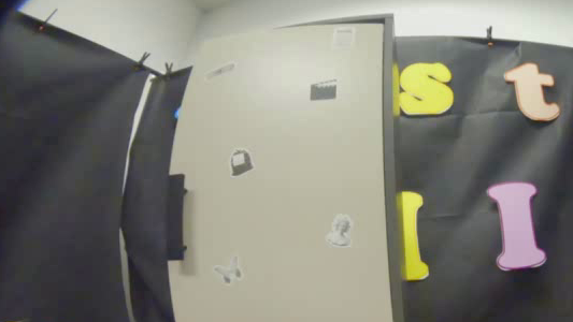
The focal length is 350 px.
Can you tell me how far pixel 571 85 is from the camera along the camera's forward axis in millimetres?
931

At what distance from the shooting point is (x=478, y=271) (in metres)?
0.854

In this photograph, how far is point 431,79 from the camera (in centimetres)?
116.5

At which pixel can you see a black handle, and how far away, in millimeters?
[176,218], 611 millimeters

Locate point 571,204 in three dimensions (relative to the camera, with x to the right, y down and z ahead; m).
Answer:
(0.866, 0.112, 0.796)

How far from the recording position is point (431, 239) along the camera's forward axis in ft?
3.132

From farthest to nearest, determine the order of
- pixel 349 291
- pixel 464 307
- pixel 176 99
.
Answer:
pixel 176 99 > pixel 464 307 > pixel 349 291

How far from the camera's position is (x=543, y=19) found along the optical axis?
124.9 centimetres

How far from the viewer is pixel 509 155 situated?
946 mm

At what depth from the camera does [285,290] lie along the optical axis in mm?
506

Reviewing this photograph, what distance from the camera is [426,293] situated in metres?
0.902

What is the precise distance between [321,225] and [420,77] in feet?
3.012

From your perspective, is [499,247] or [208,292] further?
[499,247]

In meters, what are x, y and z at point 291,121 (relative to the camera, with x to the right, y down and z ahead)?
(0.006, -0.075, 0.592)

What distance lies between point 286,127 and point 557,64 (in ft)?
3.661

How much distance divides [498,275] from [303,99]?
80.6 centimetres

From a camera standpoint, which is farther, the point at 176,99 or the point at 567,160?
the point at 176,99

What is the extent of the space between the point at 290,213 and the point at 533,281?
2.664ft
